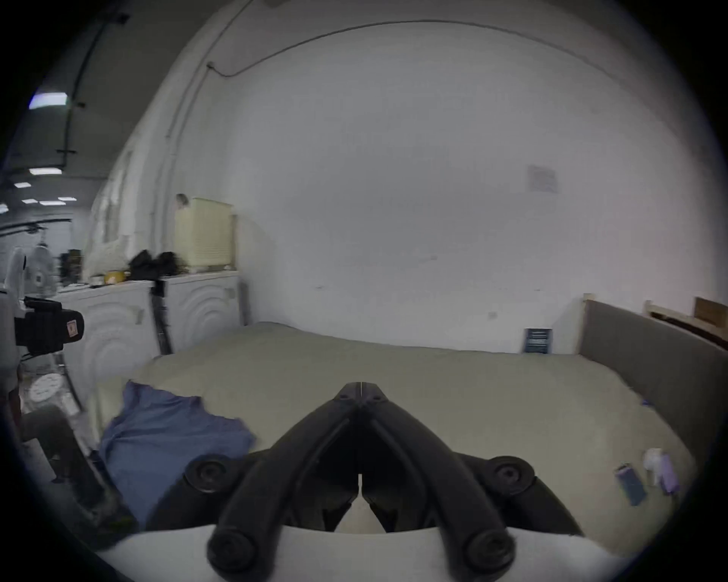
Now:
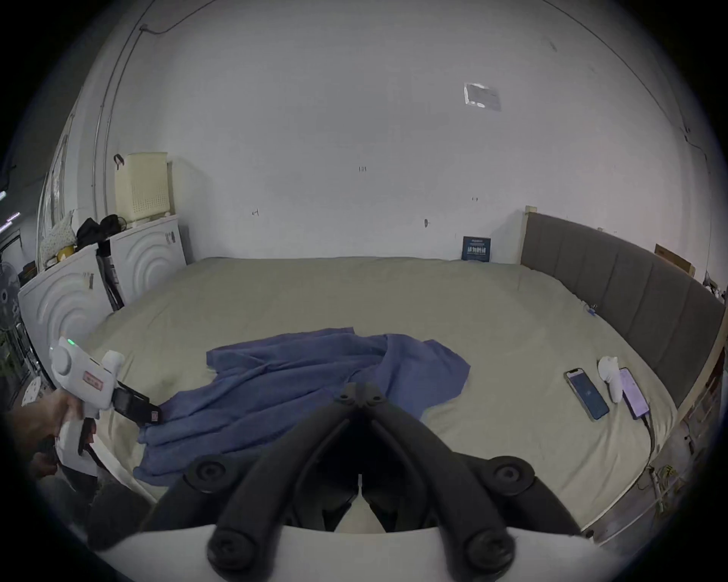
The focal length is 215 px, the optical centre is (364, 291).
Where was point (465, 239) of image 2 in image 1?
[527, 331]
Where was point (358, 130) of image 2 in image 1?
[431, 216]
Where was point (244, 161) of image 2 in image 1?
[314, 233]
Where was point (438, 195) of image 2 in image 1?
[505, 288]
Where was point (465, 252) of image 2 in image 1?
[527, 344]
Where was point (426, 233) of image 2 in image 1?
[489, 326]
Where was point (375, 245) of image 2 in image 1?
[440, 336]
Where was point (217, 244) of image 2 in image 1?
[276, 310]
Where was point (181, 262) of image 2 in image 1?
[237, 321]
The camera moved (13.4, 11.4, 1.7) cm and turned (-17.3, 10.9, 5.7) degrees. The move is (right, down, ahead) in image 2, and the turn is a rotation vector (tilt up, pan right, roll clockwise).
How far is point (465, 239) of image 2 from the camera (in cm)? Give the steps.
Same point in image 1: (527, 331)
Lens distortion: too large to triangulate
Depth by eye ≈ 109.5 cm
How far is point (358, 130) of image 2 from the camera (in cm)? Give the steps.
Same point in image 1: (431, 216)
Lens distortion: too large to triangulate
Depth by eye ≈ 90.0 cm
